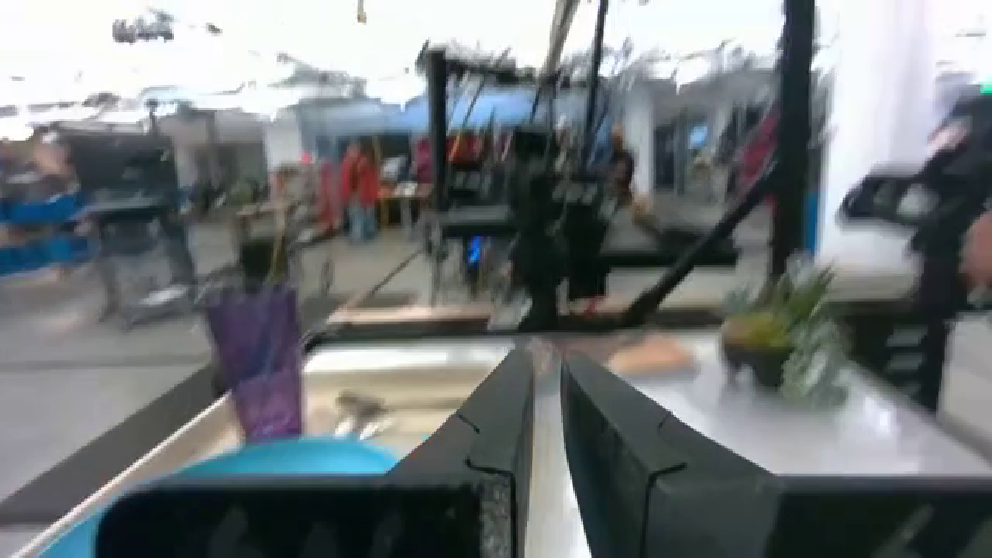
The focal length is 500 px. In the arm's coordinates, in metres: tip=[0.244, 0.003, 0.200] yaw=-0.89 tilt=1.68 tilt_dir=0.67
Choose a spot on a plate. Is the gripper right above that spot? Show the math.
Plate: at (295, 458)
Spot straight below the gripper: below the picture
Offset right in the picture ≈ -0.195 m
Offset up in the picture ≈ 0.270 m
Picture right, in the arm's axes = (cos(yaw), sin(yaw)) = (cos(-0.89), sin(-0.89)) = (0.629, -0.777)
Picture up, in the arm's axes = (-sin(yaw), cos(yaw)) = (0.777, 0.629)
Move = offset right × picture right + offset up × picture up = -0.195 × (0.629, -0.777) + 0.270 × (0.777, 0.629) = (0.087, 0.321) m
Target = tip + move = (0.244, 0.003) + (0.087, 0.321) = (0.331, 0.324) m
Distance to move = √(0.087² + 0.321²) = 0.333 m
Lined up (within 0.02 m)? 0.333 ≥ 0.02, so no
